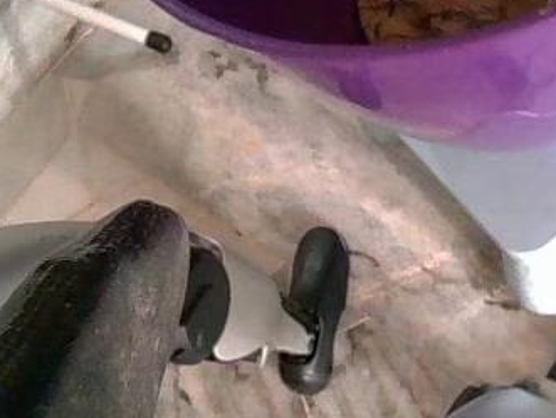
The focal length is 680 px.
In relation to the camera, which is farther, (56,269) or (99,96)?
(99,96)

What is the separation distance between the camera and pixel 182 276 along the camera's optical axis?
0.11 m

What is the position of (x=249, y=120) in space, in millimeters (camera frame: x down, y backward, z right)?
(-115, -878, -36)

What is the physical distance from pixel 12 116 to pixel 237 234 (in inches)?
17.52

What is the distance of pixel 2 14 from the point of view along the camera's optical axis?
1120 millimetres

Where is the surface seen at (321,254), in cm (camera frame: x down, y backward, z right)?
(5.1, -76.5, 5.0)

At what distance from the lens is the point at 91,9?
94.8cm

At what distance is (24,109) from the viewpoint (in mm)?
1061

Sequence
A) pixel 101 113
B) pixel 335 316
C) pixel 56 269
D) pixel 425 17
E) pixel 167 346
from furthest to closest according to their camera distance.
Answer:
pixel 101 113 → pixel 335 316 → pixel 425 17 → pixel 167 346 → pixel 56 269

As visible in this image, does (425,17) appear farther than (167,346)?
Yes

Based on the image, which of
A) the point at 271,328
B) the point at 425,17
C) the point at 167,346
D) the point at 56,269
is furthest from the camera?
the point at 271,328

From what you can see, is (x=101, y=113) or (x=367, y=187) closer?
(x=367, y=187)

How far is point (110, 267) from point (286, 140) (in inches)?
30.55

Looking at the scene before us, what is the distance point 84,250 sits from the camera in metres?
0.08

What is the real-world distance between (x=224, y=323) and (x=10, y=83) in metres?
0.77

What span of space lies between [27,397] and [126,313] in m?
0.02

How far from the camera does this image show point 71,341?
0.07 meters

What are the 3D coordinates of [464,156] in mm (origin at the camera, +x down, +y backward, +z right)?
(-39, -496, 139)

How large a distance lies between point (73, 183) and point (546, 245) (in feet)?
2.35

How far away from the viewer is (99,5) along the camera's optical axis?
1019mm

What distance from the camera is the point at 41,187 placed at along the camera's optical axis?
102.0cm

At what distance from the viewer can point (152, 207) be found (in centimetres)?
10.0
